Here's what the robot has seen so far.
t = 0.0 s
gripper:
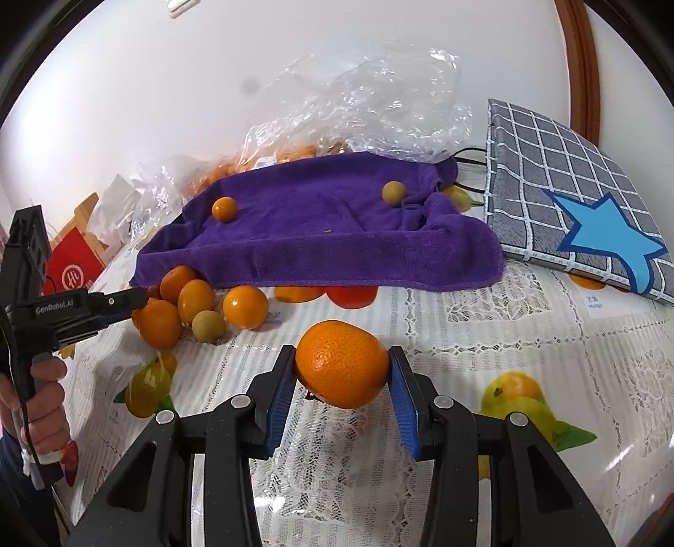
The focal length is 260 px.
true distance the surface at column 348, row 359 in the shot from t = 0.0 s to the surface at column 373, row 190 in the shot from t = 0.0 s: 24 centimetres.
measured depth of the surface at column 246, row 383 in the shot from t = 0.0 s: 15 centimetres.
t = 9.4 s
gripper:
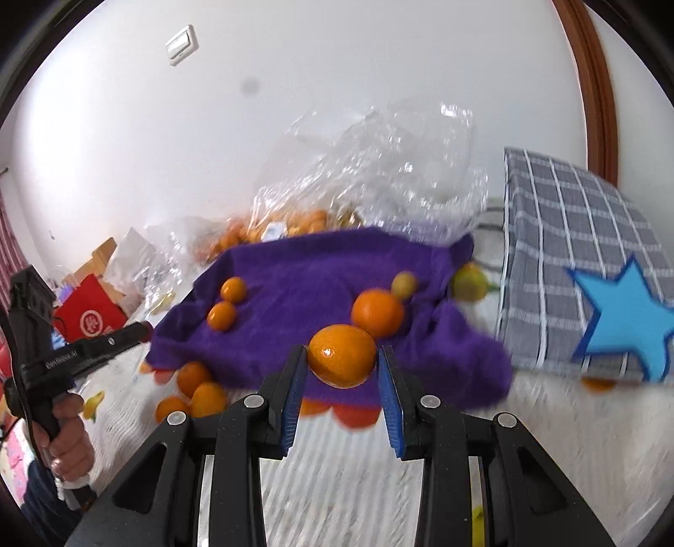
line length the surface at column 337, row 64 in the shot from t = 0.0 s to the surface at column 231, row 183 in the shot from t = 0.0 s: 31 centimetres.
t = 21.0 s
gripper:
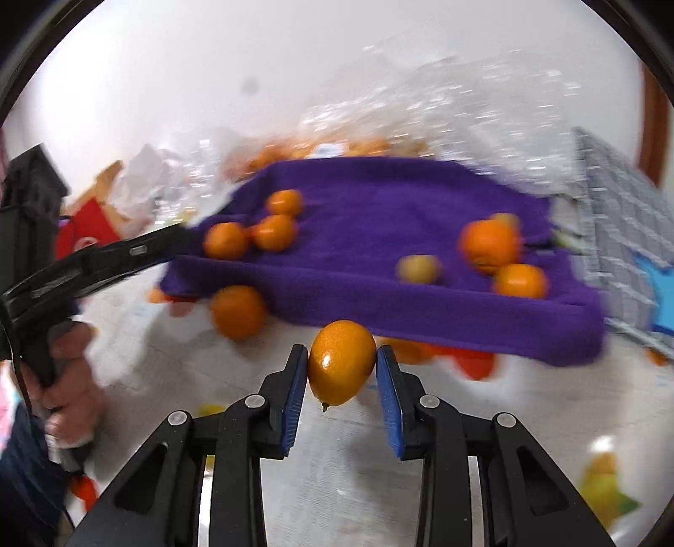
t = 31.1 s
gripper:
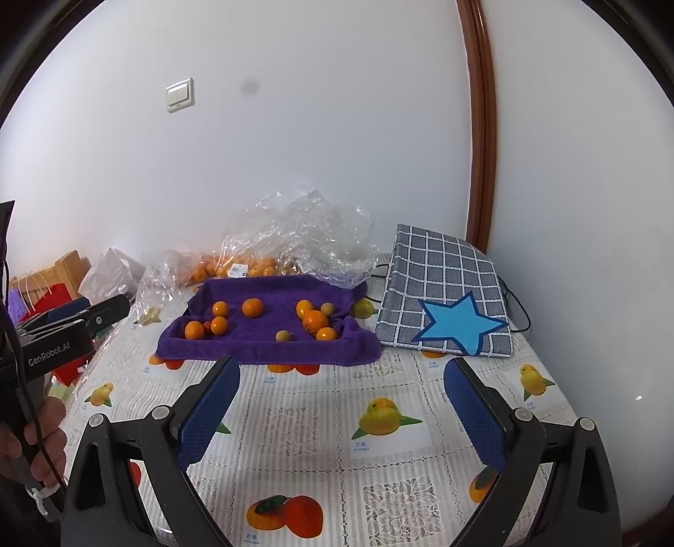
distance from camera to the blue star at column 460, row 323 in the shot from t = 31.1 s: 41 centimetres.
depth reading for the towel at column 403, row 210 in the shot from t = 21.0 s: 25 centimetres.
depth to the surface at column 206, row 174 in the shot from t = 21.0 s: 35 centimetres.
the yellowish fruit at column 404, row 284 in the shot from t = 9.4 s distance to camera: 24 centimetres.
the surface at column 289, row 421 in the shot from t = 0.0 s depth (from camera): 13 centimetres.
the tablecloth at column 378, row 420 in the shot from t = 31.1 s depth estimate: 30 centimetres.
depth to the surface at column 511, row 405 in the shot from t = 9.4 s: 14 centimetres.
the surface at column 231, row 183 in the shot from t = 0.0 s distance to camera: 37 centimetres.
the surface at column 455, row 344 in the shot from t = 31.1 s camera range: 37 centimetres.
